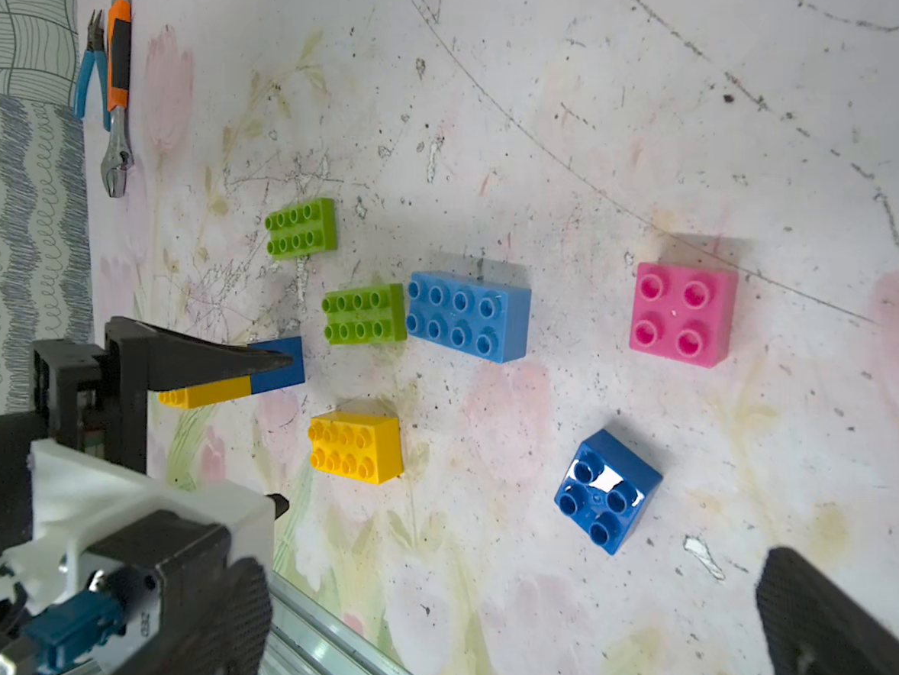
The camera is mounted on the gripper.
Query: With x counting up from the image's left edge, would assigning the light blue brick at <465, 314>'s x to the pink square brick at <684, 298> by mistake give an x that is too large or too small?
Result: Too small
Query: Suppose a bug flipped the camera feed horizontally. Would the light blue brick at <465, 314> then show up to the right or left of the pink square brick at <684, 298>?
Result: Right
